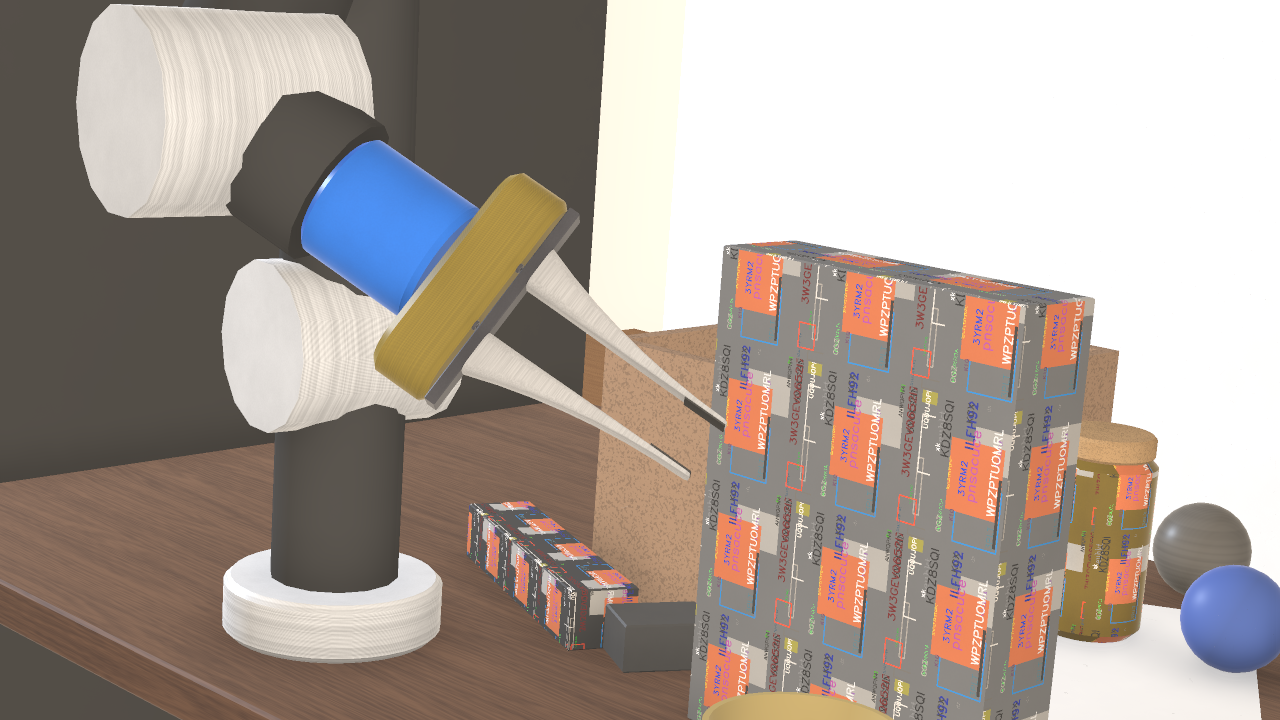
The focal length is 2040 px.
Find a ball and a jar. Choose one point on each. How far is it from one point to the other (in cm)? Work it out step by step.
Ball: at (1198, 543), depth: about 139.5 cm
Jar: at (1109, 533), depth: about 129.4 cm
Difference across the image: about 8.5 cm
Depth difference = 139.5 - 129.4 = 10.1 cm
Distance = sqrt(difference across the image^2 + depth difference^2) = sqrt(8.5^2 + 10.1^2) = 13.2 cm
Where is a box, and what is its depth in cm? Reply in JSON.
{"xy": [887, 484], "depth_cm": 101.5}
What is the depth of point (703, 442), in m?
1.268
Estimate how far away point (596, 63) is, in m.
1.872
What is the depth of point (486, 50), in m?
1.773
